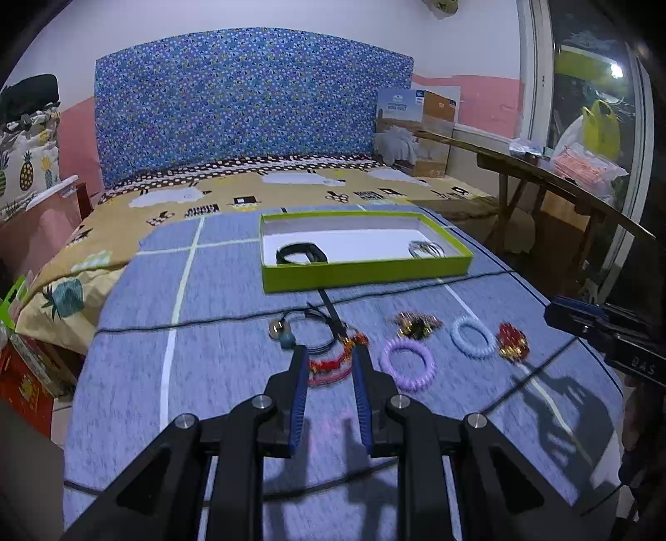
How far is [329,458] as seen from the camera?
5.27 inches

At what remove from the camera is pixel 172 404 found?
148mm

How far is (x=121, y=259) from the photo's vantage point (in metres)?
0.406

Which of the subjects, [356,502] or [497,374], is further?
[497,374]

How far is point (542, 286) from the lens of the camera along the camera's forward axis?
965 millimetres

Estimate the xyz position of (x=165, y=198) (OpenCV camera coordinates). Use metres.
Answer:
(-0.596, -0.321, 0.756)

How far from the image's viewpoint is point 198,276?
0.282 meters

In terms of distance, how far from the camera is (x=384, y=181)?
107.9cm

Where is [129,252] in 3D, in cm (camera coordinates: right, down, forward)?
(-43.6, -7.4, 43.0)

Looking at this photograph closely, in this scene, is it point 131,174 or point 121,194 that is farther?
point 131,174

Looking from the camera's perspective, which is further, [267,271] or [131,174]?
[131,174]

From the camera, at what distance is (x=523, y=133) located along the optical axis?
902 mm

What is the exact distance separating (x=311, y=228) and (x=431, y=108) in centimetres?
122.1

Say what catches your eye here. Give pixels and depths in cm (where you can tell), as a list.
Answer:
- green box [366, 273]: 28.0 cm
- black band [304, 249]
- bed [291, 192]: 83.1 cm
- red-gold ornament [513, 341]: 20.6 cm
- blue coil ring [473, 336]
- purple coil ring [408, 363]

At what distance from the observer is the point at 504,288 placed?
0.310 meters

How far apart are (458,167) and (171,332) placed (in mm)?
1631

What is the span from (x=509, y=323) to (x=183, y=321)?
0.337 m

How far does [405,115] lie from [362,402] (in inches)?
59.08
